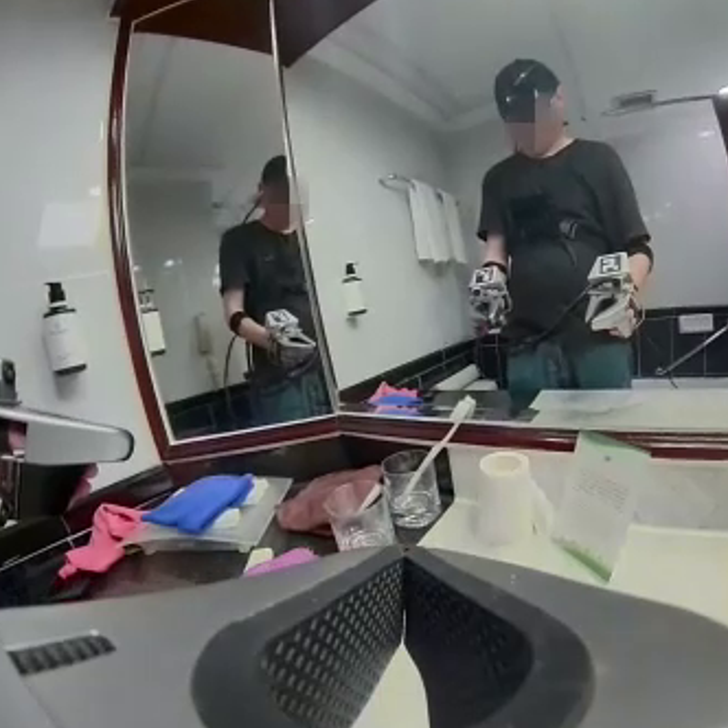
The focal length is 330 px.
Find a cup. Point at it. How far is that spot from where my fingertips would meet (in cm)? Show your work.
Where the fingertips would meet: pixel (390, 536), depth ≈ 10.7 cm
Cup: pixel (358, 529), depth ≈ 38.3 cm
Ahead = object depth - fingertip depth = 38.3 - 10.7 = 27.6 cm
Right of the fingertips ≈ -5.7 cm
Down from the fingertips ≈ 12.9 cm
Total distance = √(ahead² + right² + down²) = √(27.6² + (-5.7)² + 12.9²) = 31.0 cm
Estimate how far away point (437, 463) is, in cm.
51.2
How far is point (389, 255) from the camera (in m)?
1.245
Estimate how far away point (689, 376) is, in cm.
190.7
